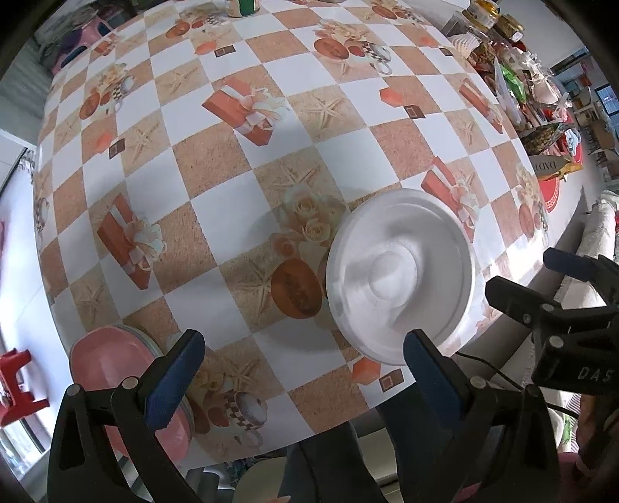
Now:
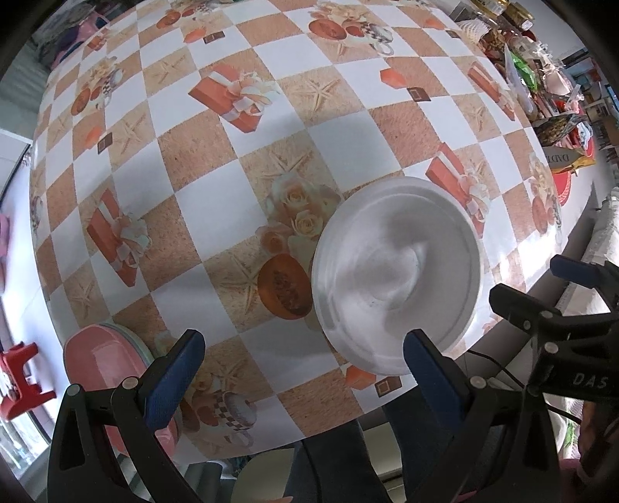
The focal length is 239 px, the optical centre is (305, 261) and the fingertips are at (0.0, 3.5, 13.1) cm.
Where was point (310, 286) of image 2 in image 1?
[319, 288]
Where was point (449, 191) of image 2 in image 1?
[442, 200]
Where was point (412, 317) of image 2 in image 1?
[412, 315]
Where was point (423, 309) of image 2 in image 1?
[422, 308]
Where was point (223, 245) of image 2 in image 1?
[239, 250]
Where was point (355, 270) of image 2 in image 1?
[361, 272]
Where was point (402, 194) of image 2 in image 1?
[402, 204]
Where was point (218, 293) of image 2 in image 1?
[233, 295]
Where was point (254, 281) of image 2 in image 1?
[267, 283]
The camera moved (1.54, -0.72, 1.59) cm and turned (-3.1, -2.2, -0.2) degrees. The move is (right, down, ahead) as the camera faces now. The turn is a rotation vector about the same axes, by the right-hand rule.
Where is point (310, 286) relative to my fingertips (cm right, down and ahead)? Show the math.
Same point in image 1: (319, 288)
Lens distortion: small
Corrected for the turn = (319, 288) rotated by (3.1, 2.2, 0.2) degrees = (328, 275)
Parallax in x = 328 - 310 = 18 px
Pixels from centre = 328 - 305 = 23 px
Depth = (focal length * move right - pixels from centre * move ahead) / parallax = (239 * 1.54 - 23 * 1.59) / 18 = (368.06 - 36.57) / 18 = 331.49 / 18 = 18.4 cm
Right of the camera = (x - centre x) * depth / focal length = (310 - 305) * 18.4 / 239 = 0.4 cm
Down from the camera = (y - centre y) * depth / focal length = (286 - 261) * 18.4 / 239 = 1.9 cm
Offset = (right, down, depth) - fingertips = (0.4, 1.9, 18.4) - (0.0, 3.5, 13.1) = (0.4, -1.6, 5.3) cm
Is that point where the fingertips would close? no
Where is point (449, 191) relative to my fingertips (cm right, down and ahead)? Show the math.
Same point in image 1: (442, 200)
Lens distortion: too large to triangulate
Depth: about 18.7 cm
Right of the camera: about 13.5 cm
Down from the camera: about -6.6 cm
Offset = (right, down, depth) - fingertips = (13.5, -6.6, 18.7) - (0.0, 3.5, 13.1) = (13.5, -10.1, 5.6) cm
Is that point where the fingertips would close? no
